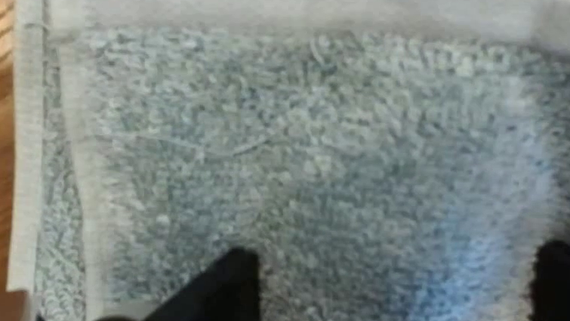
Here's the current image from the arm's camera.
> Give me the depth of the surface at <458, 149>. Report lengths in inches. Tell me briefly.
The camera sees the surface at <458, 149> at a depth of 5.4 inches.
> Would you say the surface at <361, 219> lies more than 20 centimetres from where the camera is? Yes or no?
no
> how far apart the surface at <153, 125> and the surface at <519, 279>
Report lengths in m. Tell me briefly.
The estimated distance from the surface at <519, 279> to the surface at <153, 125> is 0.106 metres.
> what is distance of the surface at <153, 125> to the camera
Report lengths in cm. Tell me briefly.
The depth of the surface at <153, 125> is 14.0 centimetres.
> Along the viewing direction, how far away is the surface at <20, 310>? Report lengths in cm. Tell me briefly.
The surface at <20, 310> sits 10.3 centimetres from the camera.
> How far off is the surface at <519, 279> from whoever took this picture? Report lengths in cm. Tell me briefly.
Looking through the camera, the surface at <519, 279> is about 15.0 centimetres away.
